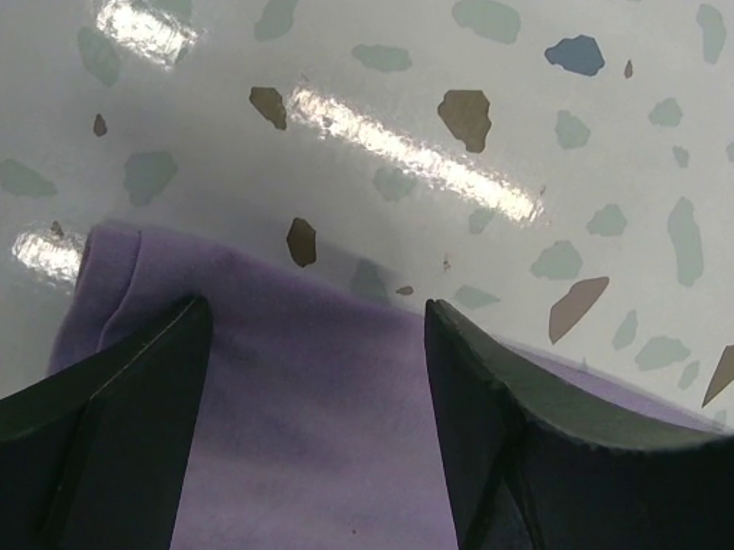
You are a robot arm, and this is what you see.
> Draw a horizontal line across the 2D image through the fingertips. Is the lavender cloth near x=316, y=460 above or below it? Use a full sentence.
The lavender cloth near x=316, y=460 appears below the fingertips in the 2D image.
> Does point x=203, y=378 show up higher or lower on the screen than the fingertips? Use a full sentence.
In the shot, point x=203, y=378 appears lower than the fingertips.
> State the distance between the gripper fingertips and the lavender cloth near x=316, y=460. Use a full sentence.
From the end effector fingertips to the lavender cloth near x=316, y=460 it is 54 mm.
